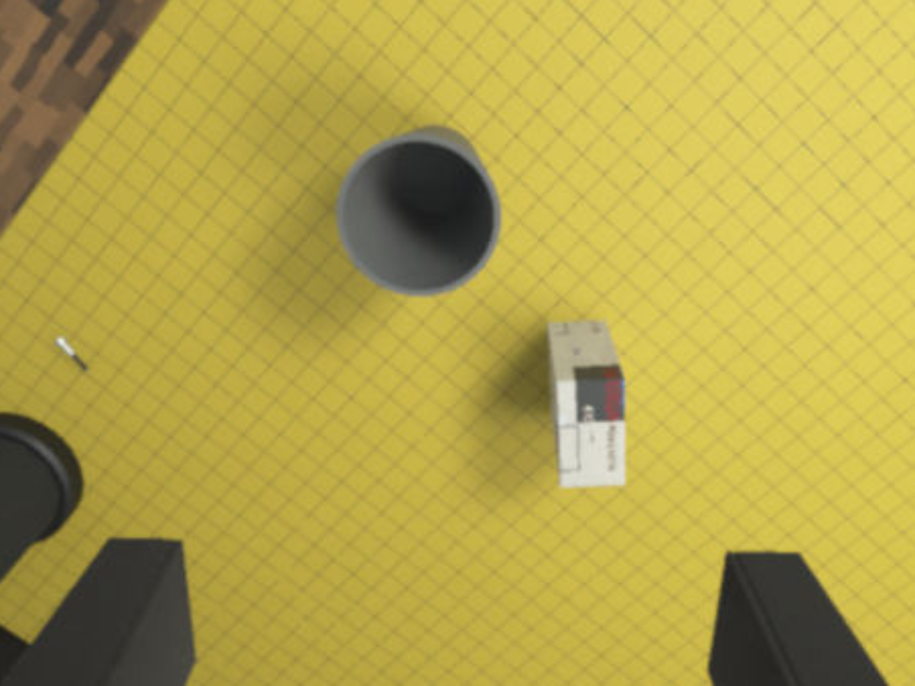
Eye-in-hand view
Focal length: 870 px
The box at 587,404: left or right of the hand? right
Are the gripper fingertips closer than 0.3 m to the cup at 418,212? no
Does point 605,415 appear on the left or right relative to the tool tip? right
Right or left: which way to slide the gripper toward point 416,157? left
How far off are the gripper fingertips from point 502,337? 0.416 m
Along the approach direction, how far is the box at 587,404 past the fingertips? 0.310 m
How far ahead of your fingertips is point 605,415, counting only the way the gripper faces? 0.309 m
